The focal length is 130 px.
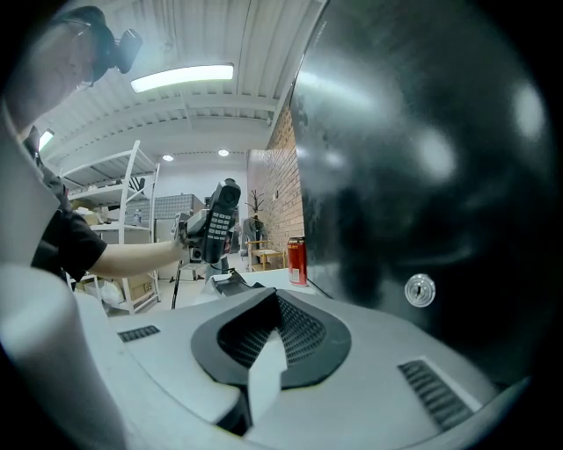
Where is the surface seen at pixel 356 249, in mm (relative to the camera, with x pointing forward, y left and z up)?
(116, -73, -24)

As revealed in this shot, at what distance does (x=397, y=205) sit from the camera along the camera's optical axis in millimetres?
74

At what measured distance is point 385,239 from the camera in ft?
0.278

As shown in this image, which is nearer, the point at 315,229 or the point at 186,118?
the point at 315,229

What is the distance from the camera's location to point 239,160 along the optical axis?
3949 millimetres

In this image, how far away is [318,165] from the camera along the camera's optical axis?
0.595 feet

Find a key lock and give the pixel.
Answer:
(420, 289)

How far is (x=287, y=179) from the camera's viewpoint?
1.398m

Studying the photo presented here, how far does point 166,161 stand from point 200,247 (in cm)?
507.3

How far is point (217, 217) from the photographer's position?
0.251m

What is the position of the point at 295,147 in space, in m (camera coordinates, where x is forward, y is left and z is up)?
(1.163, -0.138, 0.736)

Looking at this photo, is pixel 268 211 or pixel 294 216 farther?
pixel 268 211

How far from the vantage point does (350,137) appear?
10.8 centimetres

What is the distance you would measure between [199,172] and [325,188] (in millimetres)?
4636

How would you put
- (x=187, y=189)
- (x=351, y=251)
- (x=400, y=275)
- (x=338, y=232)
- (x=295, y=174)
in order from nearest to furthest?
(x=400, y=275), (x=351, y=251), (x=338, y=232), (x=295, y=174), (x=187, y=189)

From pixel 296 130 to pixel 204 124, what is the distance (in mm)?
2576

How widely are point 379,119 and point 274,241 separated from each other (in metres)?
1.941

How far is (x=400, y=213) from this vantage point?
0.072m

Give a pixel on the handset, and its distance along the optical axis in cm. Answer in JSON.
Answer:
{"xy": [220, 220], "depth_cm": 25.4}
